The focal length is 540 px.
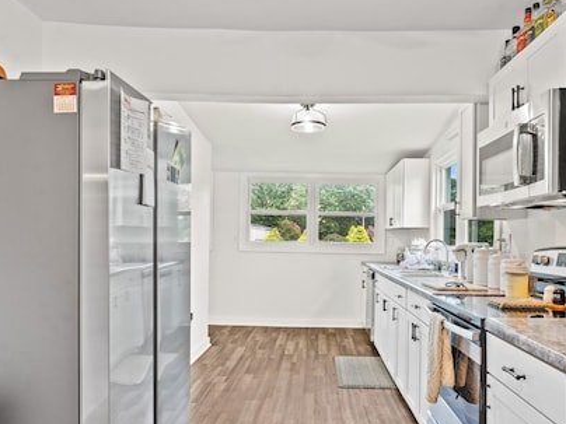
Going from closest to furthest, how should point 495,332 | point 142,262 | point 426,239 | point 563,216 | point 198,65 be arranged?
point 495,332 < point 142,262 < point 563,216 < point 198,65 < point 426,239

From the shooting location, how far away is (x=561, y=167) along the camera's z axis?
2.01 m

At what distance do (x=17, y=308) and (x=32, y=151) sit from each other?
516mm

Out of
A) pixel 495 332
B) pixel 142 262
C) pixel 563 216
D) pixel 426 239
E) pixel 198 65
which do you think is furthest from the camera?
pixel 426 239

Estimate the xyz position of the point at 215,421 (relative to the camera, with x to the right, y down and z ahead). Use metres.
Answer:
(-0.43, 1.34, 3.44)

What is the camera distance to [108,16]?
294 cm

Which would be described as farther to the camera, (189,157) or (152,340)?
(189,157)

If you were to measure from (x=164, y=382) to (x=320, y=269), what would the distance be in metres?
4.73

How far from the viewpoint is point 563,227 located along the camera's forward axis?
261 centimetres

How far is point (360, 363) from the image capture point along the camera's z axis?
5.02 meters

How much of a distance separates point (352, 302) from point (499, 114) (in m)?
4.59

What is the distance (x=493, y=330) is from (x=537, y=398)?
374 millimetres

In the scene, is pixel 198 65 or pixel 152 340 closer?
pixel 152 340

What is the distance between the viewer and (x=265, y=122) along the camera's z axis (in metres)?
5.48

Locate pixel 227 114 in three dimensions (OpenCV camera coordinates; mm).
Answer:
(-519, -926, 5252)

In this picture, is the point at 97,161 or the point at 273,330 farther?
the point at 273,330

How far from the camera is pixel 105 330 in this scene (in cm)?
186

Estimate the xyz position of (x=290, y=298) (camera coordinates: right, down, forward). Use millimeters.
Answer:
(106, 1143, 7117)

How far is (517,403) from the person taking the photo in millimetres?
1627

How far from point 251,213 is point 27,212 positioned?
5.45m

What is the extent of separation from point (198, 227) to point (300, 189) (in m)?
2.29

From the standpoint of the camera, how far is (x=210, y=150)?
20.3 ft

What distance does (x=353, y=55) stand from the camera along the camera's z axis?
120 inches
